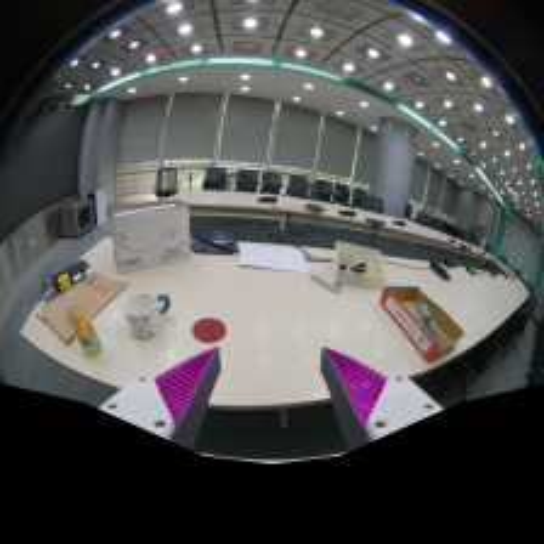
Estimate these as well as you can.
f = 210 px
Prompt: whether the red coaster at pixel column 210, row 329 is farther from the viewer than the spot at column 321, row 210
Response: no

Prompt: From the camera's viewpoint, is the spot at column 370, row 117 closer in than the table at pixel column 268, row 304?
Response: no

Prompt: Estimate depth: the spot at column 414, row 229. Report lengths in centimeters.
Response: Looks like 249.3 cm.

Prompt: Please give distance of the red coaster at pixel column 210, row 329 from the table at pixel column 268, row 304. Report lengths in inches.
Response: It comes to 8.0 in.

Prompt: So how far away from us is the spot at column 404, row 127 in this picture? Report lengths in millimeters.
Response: Close to 3088 mm.

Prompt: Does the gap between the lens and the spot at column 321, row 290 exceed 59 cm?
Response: yes

